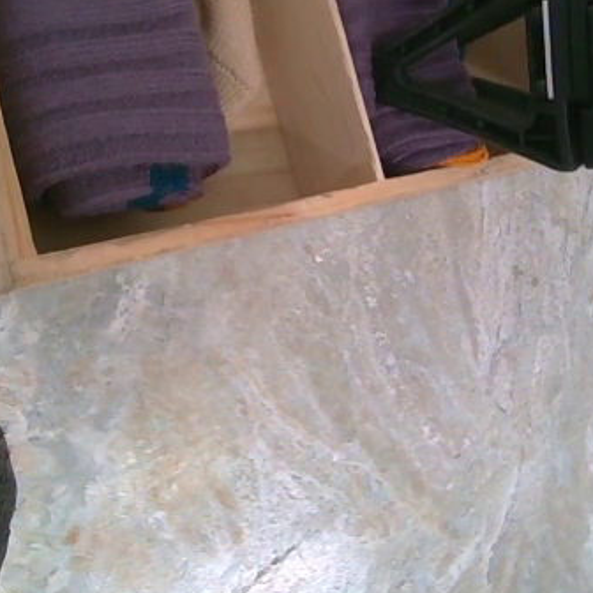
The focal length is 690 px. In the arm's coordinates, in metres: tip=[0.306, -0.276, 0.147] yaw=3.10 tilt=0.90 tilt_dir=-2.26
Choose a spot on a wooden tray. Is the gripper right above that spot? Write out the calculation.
Wooden tray: pixel (311, 126)
Where the gripper would land: (59, 410)
Error right in the picture ≈ 0.074 m
Error up in the picture ≈ 0.095 m
Picture right, in the arm's axes = (cos(yaw), sin(yaw)) = (cos(3.10), sin(3.10)) = (-0.999, 0.042)
Picture up, in the arm's axes = (-sin(yaw), cos(yaw)) = (-0.042, -0.999)
Move = error right × picture right + error up × picture up = 0.074 × (-0.999, 0.042) + 0.095 × (-0.042, -0.999) = (-0.078, -0.092) m
New position = tip + move = (0.306, -0.276) + (-0.078, -0.092) = (0.228, -0.368) m
Length of the move = √((-0.078)² + (-0.092)²) = 0.121 m
Lined up (within 0.02 m)? 0.121 ≥ 0.02, so no
